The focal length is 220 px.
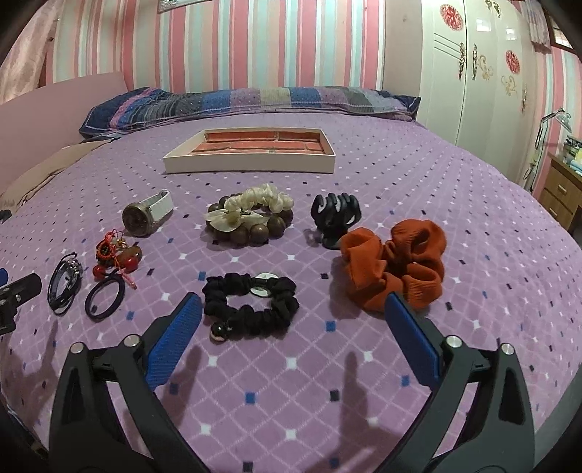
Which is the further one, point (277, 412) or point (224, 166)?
point (224, 166)

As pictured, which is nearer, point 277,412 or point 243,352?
point 277,412

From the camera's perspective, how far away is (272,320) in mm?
138

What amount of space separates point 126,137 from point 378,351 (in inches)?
50.62

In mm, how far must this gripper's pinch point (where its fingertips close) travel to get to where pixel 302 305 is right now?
38

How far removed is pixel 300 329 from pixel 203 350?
70mm

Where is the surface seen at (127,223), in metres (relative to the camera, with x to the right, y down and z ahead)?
(-0.198, -0.010, 0.223)

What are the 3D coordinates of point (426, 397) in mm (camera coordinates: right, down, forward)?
(93, 113, 100)

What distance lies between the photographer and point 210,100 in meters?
1.03

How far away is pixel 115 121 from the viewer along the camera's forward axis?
0.99 m

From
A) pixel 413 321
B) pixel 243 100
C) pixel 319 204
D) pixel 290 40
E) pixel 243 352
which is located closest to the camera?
pixel 413 321

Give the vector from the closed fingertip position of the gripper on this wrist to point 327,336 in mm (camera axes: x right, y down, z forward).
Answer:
(25, 35, 11)

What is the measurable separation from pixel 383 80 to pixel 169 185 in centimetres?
190.1

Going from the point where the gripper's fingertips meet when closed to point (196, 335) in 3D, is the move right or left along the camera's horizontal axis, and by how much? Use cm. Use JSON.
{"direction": "left", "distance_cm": 6.7}

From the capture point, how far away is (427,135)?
33.58 inches

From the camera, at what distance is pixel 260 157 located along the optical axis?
1.232 ft

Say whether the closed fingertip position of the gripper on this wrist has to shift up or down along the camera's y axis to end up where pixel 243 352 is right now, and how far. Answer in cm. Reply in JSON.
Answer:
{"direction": "down", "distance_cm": 4.3}

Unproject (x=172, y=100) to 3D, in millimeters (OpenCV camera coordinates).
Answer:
(-705, -788, 1053)

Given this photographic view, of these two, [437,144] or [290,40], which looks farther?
[290,40]

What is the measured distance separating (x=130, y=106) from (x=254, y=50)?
40.09 inches

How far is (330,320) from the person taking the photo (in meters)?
0.15

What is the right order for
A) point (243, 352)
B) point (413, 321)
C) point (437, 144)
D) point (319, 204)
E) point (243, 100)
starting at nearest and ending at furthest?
1. point (413, 321)
2. point (243, 352)
3. point (319, 204)
4. point (437, 144)
5. point (243, 100)

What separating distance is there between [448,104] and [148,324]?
1747mm

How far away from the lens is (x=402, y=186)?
1.143 ft

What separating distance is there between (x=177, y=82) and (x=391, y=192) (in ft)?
6.38

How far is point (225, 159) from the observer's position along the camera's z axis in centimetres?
37.7

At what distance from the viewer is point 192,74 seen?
1.38 metres
